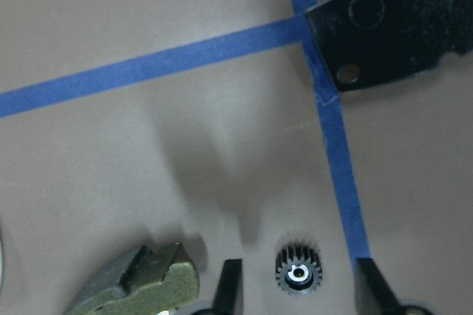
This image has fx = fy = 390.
Report fingertip-to-gear range.
0.017m from the fingertips.
